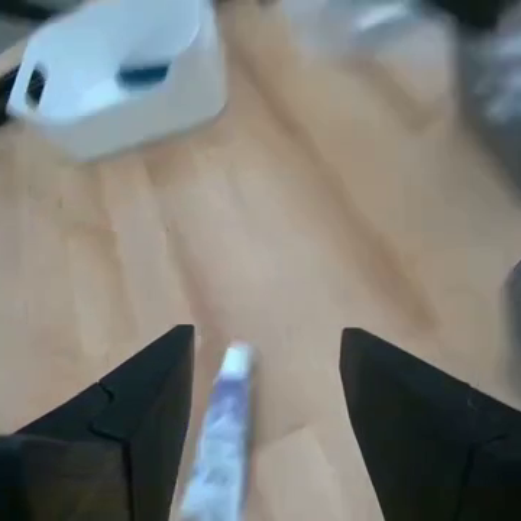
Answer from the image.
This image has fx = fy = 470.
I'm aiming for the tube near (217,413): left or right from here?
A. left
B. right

A. left

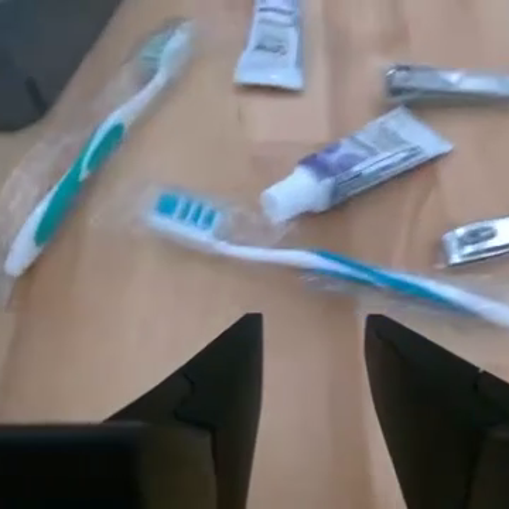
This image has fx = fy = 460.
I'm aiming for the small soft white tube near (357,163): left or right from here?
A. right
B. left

A. right

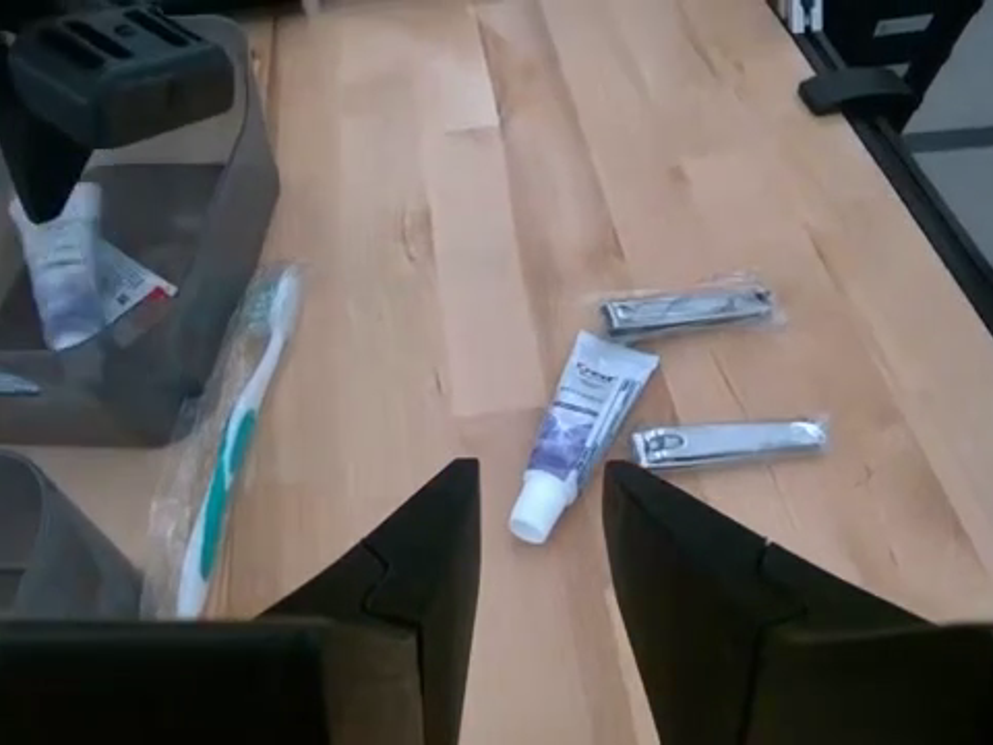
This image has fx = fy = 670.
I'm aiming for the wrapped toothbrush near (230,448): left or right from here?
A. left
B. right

A. left

